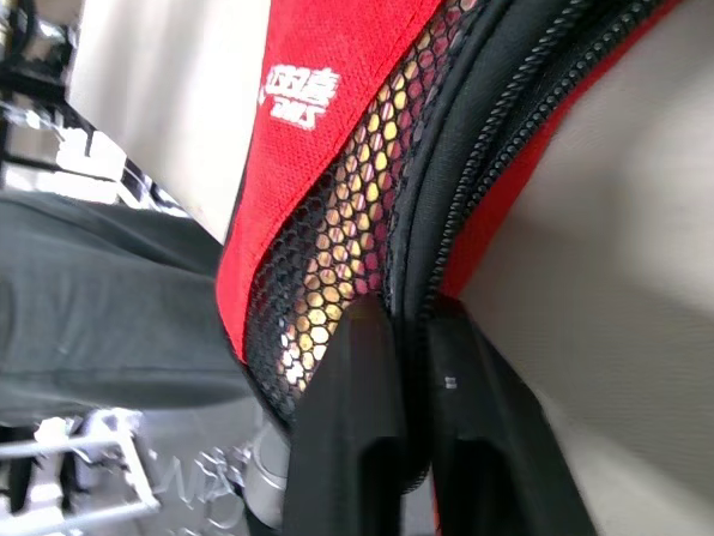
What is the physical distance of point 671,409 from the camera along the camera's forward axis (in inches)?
3.37

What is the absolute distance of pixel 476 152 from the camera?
0.076m

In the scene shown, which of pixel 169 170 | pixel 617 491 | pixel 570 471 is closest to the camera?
pixel 570 471

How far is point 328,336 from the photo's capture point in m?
0.103

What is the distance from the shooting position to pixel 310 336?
0.107m

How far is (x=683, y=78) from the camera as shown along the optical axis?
3.32 inches

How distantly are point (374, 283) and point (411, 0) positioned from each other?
0.060 meters

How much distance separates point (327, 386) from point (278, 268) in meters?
0.052

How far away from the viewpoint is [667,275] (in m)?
0.086

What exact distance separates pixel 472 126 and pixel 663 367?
0.057m

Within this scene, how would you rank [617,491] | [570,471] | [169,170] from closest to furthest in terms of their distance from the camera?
[570,471], [617,491], [169,170]

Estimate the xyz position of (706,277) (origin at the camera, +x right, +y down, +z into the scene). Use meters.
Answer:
(0.061, 0.002, 0.082)

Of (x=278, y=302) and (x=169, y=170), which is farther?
(x=169, y=170)

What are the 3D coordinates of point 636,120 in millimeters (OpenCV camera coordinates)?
(53, -28, 89)

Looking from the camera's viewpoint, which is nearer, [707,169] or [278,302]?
[707,169]

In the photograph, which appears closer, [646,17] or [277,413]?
[646,17]

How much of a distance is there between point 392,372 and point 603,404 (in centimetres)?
5.3

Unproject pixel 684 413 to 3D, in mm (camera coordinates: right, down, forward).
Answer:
(58, 26, 84)

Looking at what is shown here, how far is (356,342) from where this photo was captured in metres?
0.072

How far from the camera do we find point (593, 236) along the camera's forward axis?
3.71 inches

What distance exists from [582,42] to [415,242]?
0.041 meters

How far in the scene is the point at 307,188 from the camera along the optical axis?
0.356 ft
